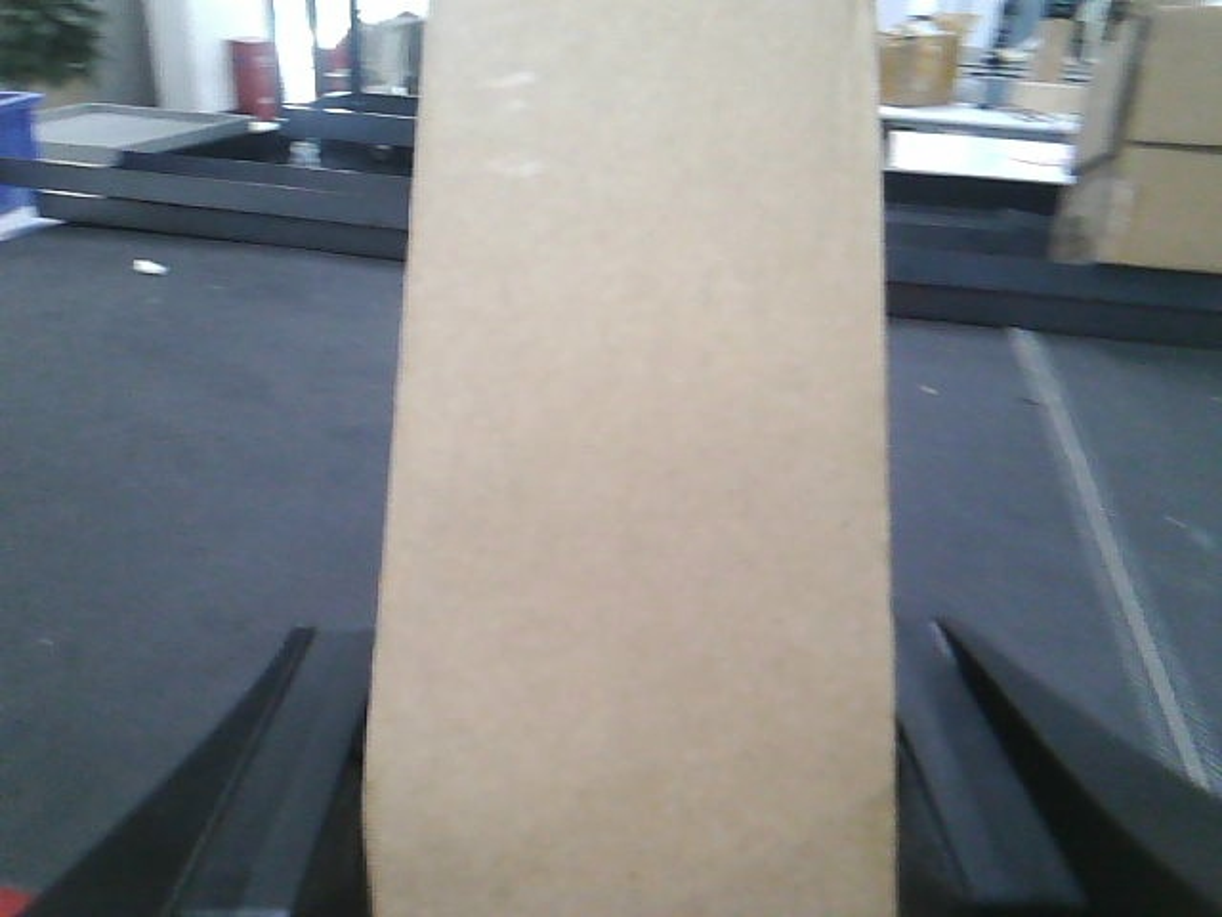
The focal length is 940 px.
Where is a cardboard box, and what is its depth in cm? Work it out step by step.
Pixel: (640, 480)
Opposite edges: (392, 458), (886, 458)
Size in the image = 886 - 392 = 494 px
Real size: about 4.5 cm
Distance = focal length * real size / size in the image = 940 * 4.5 / 494 = 8.6 cm
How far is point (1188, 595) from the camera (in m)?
0.63
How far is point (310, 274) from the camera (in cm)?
115.6
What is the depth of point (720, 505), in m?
0.08
